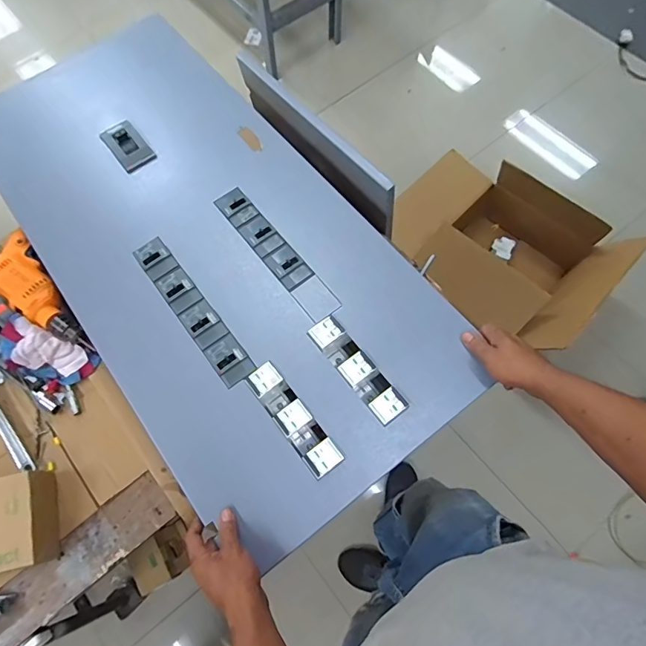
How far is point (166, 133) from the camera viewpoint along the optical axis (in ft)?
2.778

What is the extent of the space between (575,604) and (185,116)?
36.80 inches

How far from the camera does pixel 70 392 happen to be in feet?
2.625

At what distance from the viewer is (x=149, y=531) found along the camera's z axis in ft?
2.349

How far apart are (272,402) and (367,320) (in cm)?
19.8

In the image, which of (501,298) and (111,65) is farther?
(501,298)

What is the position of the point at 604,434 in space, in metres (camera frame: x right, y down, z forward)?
(0.298, 0.120, 0.479)

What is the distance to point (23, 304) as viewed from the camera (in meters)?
0.799

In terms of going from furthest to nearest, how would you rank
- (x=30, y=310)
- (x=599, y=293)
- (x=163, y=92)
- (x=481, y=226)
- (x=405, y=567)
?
(x=481, y=226)
(x=599, y=293)
(x=163, y=92)
(x=30, y=310)
(x=405, y=567)

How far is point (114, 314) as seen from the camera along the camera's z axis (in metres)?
0.696

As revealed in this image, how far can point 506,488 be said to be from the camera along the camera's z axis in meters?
1.380

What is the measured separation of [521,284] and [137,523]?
3.827 ft

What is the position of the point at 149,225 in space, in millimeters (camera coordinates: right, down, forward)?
(-306, -171, 764)

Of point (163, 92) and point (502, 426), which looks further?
point (502, 426)

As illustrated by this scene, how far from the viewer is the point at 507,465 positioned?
1.398m

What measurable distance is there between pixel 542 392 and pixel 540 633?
312mm

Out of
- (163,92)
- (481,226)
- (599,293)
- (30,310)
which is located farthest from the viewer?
(481,226)

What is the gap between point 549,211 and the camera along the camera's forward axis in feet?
4.702

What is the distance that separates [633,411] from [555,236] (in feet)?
3.967

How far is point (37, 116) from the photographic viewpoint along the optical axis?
2.917 ft

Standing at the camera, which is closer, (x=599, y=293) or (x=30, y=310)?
(x=30, y=310)

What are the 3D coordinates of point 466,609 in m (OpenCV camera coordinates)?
(0.115, 0.230, 0.351)

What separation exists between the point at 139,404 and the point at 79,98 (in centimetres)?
69.4
